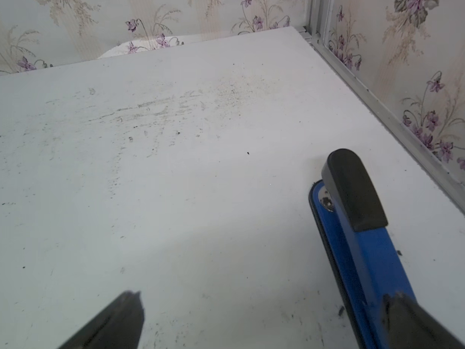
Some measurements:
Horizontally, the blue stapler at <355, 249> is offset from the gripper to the right.
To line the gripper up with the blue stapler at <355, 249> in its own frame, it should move 6.9 centimeters to the right and 4.5 centimeters down.
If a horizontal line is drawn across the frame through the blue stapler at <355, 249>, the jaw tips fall below it.
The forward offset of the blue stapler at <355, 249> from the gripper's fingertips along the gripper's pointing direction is 7.4 centimeters.
